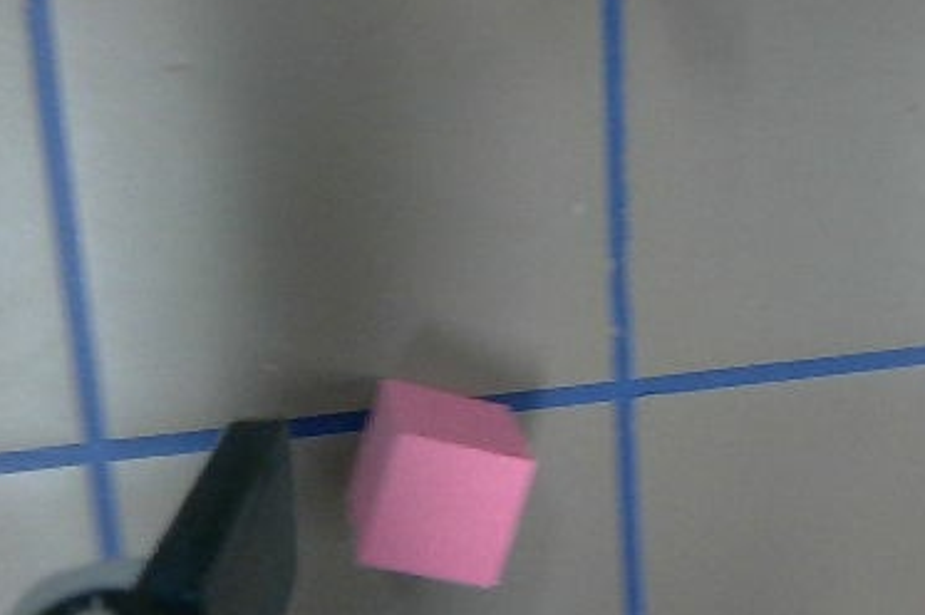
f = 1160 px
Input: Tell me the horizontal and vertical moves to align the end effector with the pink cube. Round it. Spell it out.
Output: left six centimetres / down fifteen centimetres
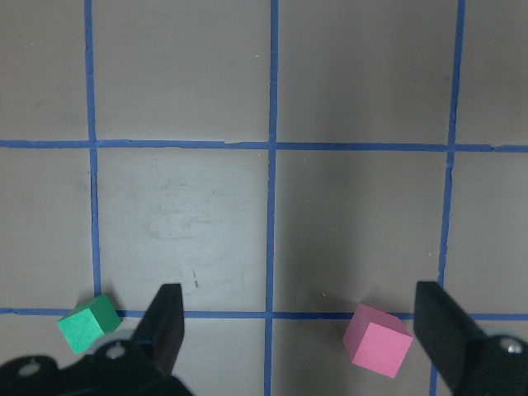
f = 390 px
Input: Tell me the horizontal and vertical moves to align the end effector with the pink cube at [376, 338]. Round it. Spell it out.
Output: right eleven centimetres / down twenty centimetres
